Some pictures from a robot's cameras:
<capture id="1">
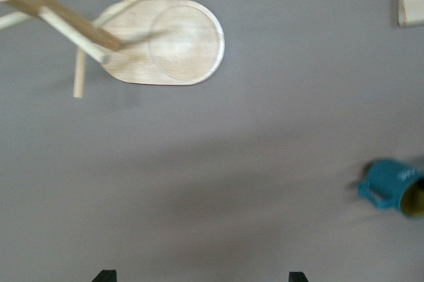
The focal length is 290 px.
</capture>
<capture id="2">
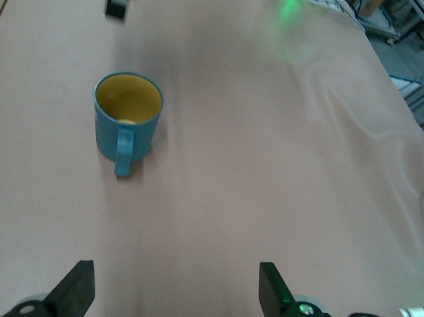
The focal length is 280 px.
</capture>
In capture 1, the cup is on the right.
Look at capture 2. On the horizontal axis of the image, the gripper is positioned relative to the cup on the right.
